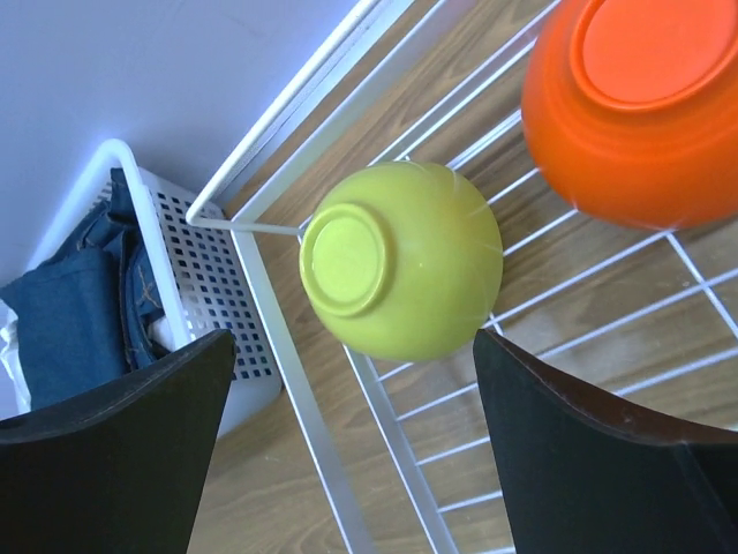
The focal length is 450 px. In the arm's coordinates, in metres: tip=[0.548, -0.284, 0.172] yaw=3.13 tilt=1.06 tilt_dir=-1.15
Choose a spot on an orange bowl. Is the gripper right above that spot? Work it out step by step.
Orange bowl: pixel (631, 85)
Spot straight below the gripper: (457, 326)
Offset right in the image ≈ 0.077 m
Offset up in the image ≈ 0.080 m
Image right, in the arm's axes = (cos(yaw), sin(yaw)) = (cos(3.13), sin(3.13)) = (-1.000, 0.012)
Image up, in the arm's axes = (-sin(yaw), cos(yaw)) = (-0.012, -1.000)
Move = offset right × image right + offset up × image up = 0.077 × (-1.000, 0.012) + 0.080 × (-0.012, -1.000) = (-0.078, -0.079) m
Goal = tip + move = (0.548, -0.284) + (-0.078, -0.079) = (0.470, -0.363) m
Length of the move = √((-0.078)² + (-0.079)²) = 0.111 m
Lined up (within 0.02 m)? 0.111 ≥ 0.02, so no
